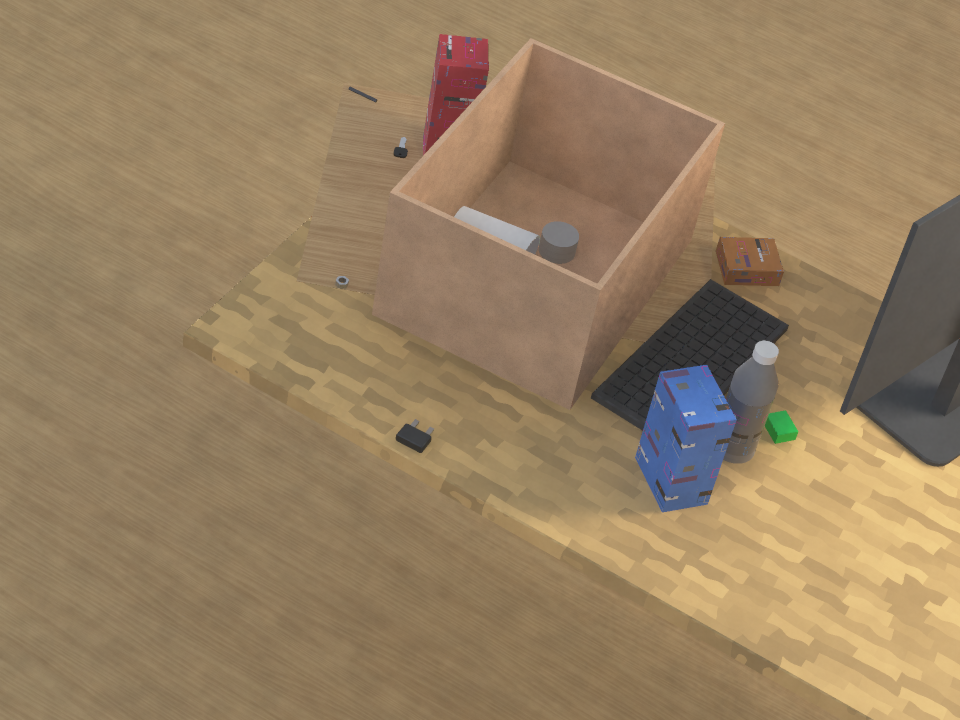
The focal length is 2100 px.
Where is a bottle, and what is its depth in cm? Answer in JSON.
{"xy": [751, 401], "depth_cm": 264.4}
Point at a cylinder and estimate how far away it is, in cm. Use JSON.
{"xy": [558, 242], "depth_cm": 292.2}
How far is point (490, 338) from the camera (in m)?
2.740
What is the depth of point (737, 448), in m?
2.707
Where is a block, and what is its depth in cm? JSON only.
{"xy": [781, 427], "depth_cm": 275.9}
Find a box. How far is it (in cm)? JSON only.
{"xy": [749, 261], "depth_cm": 296.0}
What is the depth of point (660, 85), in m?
4.363
